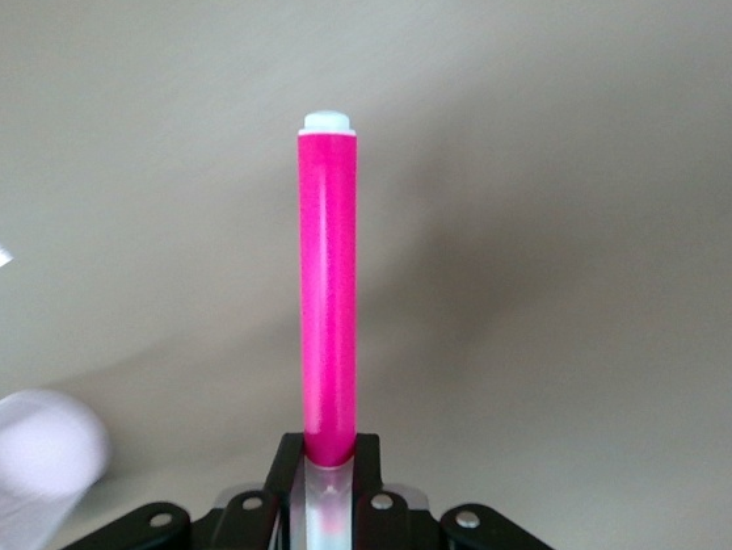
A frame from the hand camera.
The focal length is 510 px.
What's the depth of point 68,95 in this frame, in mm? 251 millimetres
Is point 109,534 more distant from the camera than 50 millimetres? yep
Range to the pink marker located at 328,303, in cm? 13.4 centimetres
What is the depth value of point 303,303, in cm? 13.8 centimetres
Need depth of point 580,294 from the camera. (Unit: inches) 10.9 inches
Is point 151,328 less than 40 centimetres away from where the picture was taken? yep
